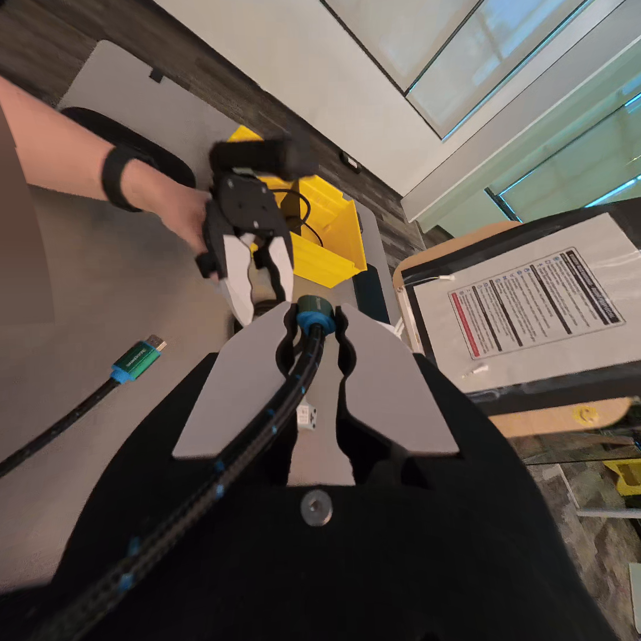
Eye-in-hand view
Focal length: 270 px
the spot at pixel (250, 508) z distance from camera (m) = 0.05
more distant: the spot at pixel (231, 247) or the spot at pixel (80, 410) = spot at pixel (231, 247)
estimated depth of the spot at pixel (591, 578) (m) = 2.33
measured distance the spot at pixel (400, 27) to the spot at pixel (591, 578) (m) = 4.93
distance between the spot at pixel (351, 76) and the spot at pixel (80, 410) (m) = 3.16
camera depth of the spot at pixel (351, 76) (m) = 2.39
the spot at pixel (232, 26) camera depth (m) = 2.03
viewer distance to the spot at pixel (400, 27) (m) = 2.20
